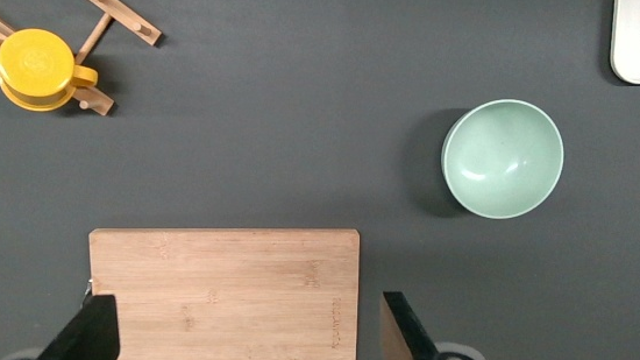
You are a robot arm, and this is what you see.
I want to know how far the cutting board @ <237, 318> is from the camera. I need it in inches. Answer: The camera is 22.3 inches from the cutting board @ <237, 318>.
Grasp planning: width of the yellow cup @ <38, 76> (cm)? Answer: Around 8.6 centimetres across.
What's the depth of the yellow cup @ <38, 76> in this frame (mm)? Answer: Roughly 433 millimetres from the viewpoint.
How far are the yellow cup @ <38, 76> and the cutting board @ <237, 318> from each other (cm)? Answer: The distance is about 36.0 centimetres.
